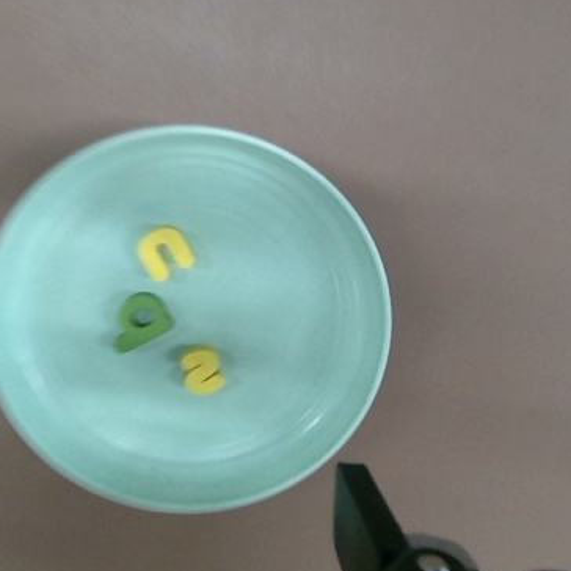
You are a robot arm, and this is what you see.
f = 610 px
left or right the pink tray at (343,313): No pink tray in view
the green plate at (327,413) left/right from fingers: Right: 75 mm
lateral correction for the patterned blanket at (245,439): Patterned blanket not found
